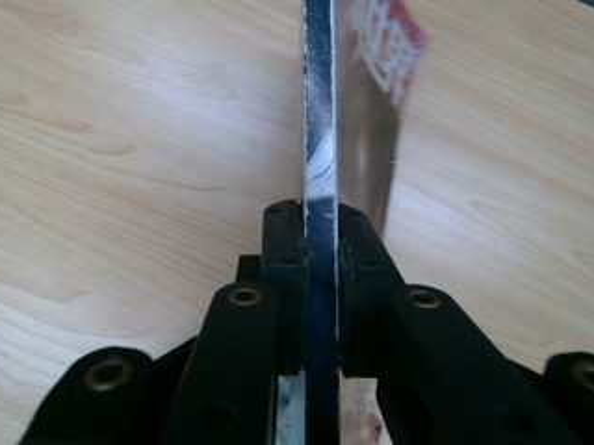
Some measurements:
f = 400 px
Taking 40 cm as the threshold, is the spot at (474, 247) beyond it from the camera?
No
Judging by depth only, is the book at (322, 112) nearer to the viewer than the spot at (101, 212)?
Yes
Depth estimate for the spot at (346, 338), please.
7.9 cm
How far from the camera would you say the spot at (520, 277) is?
27.0 cm
